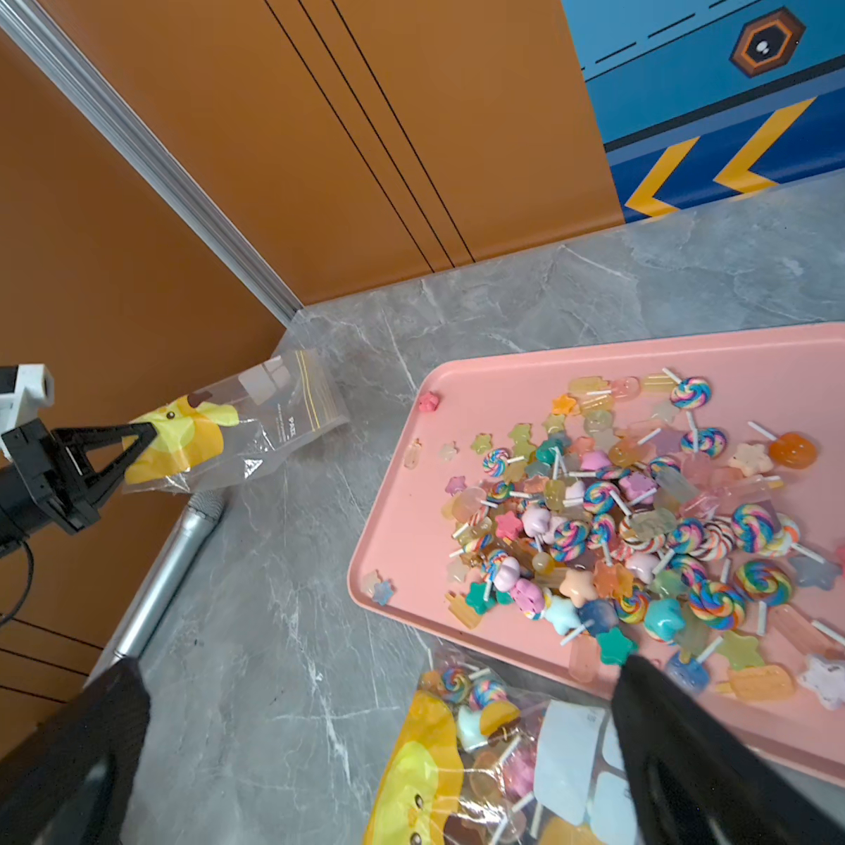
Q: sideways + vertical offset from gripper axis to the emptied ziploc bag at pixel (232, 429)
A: left by 15.4 cm; down by 14.4 cm
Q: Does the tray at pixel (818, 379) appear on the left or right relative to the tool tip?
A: right
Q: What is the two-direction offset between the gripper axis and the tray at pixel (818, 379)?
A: right by 30.3 cm; down by 4.0 cm
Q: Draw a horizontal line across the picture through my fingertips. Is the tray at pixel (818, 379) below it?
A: no
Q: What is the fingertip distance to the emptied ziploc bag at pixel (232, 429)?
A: 41.9 cm
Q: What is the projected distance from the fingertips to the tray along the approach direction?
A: 24.3 cm
